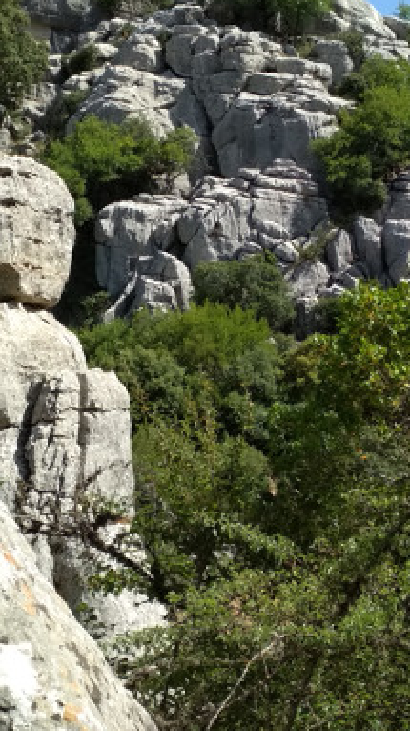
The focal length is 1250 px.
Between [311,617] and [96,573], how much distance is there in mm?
4101

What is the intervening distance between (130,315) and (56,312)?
13.6ft

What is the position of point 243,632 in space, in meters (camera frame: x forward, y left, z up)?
(5.38, -0.16, -1.15)

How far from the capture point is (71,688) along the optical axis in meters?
2.46

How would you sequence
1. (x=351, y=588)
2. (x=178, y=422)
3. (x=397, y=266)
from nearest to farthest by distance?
(x=351, y=588), (x=178, y=422), (x=397, y=266)

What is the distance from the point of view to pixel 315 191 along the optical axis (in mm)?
54069

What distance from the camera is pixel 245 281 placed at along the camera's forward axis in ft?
157

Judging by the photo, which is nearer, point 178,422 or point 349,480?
point 349,480

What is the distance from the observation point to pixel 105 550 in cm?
939

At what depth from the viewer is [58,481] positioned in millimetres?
11184

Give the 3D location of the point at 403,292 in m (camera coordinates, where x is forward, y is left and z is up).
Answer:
(14.07, -2.19, 0.80)

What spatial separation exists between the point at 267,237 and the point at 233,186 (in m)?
3.51

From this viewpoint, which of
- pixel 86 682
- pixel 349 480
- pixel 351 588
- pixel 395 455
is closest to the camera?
pixel 86 682

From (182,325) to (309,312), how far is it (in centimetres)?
764

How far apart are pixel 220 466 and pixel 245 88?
162 feet

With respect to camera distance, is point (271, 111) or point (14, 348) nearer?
point (14, 348)

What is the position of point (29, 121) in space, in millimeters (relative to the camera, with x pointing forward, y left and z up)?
(62029, 8752, 12167)

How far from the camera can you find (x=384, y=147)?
54.4m

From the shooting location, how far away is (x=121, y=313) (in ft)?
158

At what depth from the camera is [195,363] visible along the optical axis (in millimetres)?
39946

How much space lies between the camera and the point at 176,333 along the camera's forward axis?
41.9 meters

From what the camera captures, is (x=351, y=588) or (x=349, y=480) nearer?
(x=351, y=588)

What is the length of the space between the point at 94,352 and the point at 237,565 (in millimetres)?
28885
